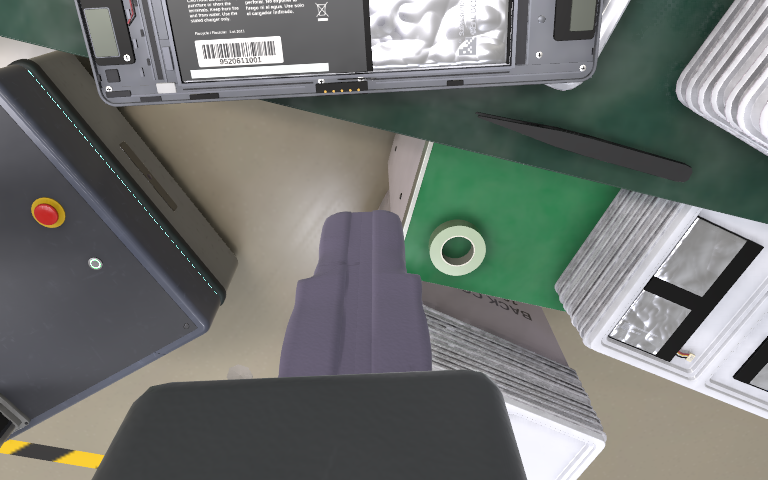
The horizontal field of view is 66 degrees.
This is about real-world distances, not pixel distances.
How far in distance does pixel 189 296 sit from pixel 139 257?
0.324 feet

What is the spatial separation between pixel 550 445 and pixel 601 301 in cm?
20.4

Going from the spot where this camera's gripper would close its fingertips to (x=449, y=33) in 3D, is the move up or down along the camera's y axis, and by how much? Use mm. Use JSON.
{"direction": "up", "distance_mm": 95}

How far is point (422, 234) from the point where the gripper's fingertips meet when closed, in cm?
53.9

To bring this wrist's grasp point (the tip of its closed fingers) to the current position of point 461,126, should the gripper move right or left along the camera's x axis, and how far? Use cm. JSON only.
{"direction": "right", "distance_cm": 4.7}

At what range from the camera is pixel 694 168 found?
0.324m

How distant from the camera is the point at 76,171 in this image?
2.755ft

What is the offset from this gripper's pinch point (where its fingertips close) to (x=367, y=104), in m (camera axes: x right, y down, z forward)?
(-0.003, -0.070, 0.138)

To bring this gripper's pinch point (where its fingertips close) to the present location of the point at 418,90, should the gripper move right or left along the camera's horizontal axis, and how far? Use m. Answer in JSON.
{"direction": "right", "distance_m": 0.022}

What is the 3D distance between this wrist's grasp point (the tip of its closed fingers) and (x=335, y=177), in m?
0.959

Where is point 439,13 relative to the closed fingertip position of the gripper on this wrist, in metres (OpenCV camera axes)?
(0.031, -0.103, 0.102)

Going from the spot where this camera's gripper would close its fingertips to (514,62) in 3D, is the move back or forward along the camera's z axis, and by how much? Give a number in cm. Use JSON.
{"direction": "forward", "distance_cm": 11.1}

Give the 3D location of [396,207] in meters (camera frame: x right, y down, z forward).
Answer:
(0.018, -0.046, 0.835)

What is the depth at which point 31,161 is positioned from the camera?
82.5cm

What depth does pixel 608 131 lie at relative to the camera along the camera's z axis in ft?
1.032

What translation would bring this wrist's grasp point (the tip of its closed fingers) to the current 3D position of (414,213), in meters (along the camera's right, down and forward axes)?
(0.042, -0.031, 0.525)

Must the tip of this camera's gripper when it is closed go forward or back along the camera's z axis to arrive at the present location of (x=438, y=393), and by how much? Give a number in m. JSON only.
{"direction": "back", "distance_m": 0.121}

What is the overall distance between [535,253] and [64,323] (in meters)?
0.740

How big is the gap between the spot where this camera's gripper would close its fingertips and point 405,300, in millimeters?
51

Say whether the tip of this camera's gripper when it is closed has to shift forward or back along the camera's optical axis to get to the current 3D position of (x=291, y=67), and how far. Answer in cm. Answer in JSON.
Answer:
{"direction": "forward", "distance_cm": 11.1}
